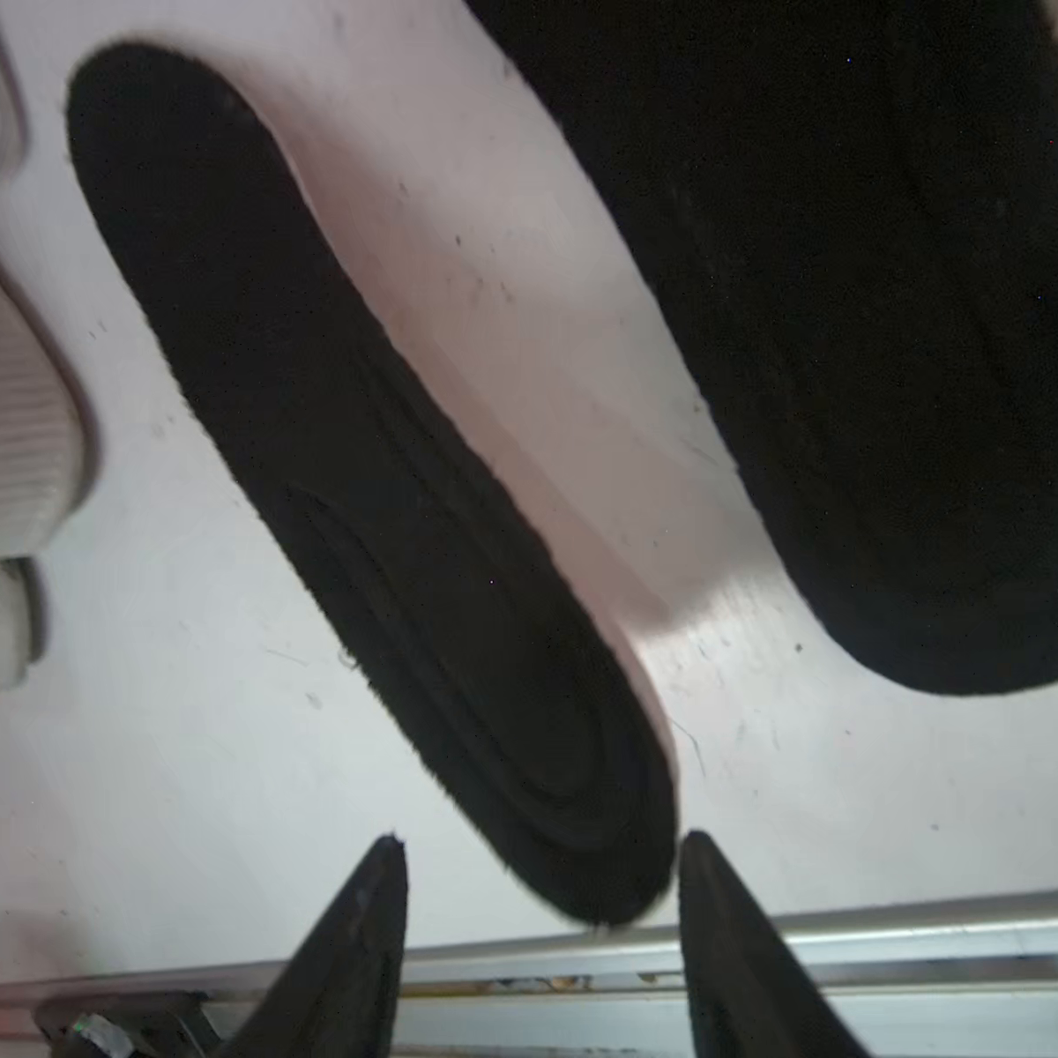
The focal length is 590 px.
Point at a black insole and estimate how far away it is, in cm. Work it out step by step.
Location: (406, 538)
Edge pixels: (89, 60), (649, 902)
Size in the image = sqrt((649 - 89)^2 + (902 - 60)^2) = 1011 px
Actual size: about 26.1 cm
Depth = focal length * actual size / size in the image = 590 * 26.1 / 1011 = 15.2 cm
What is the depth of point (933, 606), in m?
0.12
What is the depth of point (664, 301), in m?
0.12
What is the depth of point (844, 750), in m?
0.15
